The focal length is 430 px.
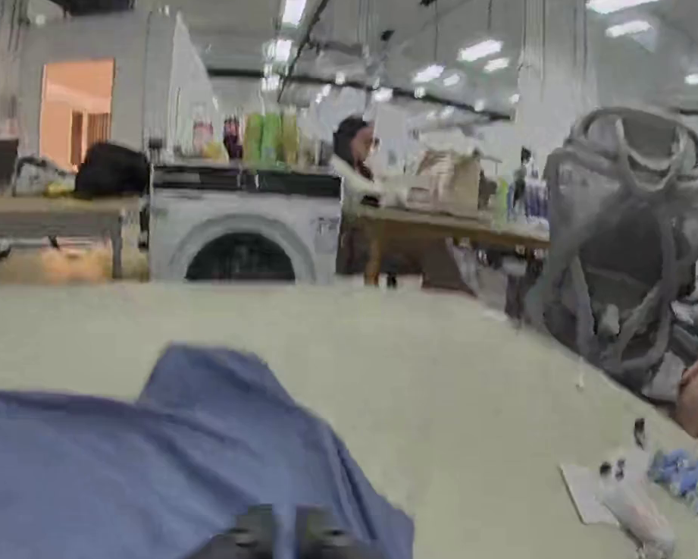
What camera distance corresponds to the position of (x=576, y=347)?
1.112 m

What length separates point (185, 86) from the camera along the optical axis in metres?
6.086

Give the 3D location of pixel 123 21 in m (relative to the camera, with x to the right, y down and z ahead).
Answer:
(-2.986, -3.749, 4.848)

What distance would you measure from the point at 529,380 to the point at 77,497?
0.621m

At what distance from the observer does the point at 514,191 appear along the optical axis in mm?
1694

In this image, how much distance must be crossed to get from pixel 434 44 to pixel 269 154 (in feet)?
27.243

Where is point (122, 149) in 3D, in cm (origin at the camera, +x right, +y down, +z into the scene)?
(-64.3, -39.4, 110.5)

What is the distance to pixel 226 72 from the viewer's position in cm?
720.5

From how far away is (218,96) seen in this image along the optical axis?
731.1cm

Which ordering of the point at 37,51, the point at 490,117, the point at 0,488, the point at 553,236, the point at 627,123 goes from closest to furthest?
the point at 0,488 < the point at 627,123 < the point at 553,236 < the point at 37,51 < the point at 490,117

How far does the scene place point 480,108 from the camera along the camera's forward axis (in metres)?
7.800

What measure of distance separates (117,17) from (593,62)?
7.031 meters

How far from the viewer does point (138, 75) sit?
5.144 metres

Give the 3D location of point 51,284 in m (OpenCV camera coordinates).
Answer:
(-0.659, -0.001, 0.809)

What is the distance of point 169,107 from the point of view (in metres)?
5.489

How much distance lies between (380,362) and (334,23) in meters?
8.498

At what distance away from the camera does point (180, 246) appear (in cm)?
123.7

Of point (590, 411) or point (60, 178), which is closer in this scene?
point (590, 411)

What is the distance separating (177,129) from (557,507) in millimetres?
6761

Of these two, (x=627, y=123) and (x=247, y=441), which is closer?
(x=247, y=441)

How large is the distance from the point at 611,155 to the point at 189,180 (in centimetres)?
114.7

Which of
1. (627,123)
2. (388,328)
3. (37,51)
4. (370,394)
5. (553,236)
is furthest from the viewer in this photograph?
(37,51)

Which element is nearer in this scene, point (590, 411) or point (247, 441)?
point (247, 441)
